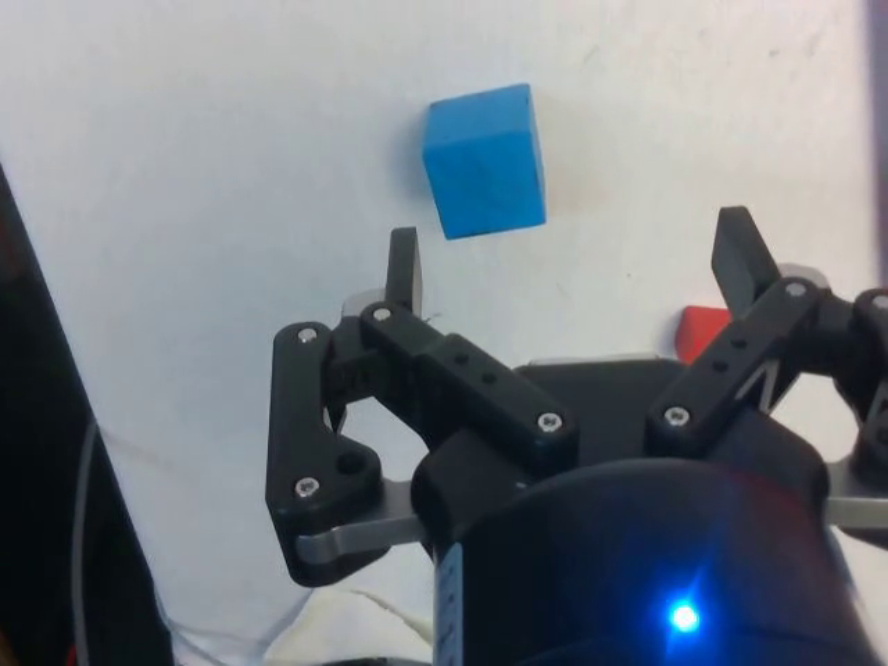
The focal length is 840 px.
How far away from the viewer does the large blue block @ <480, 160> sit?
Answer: Its depth is about 37.4 centimeters.
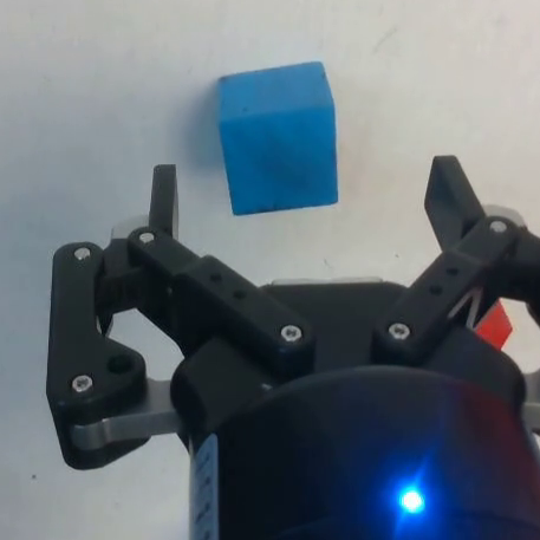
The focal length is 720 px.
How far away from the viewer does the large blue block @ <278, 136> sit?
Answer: Its depth is about 31.0 centimeters.
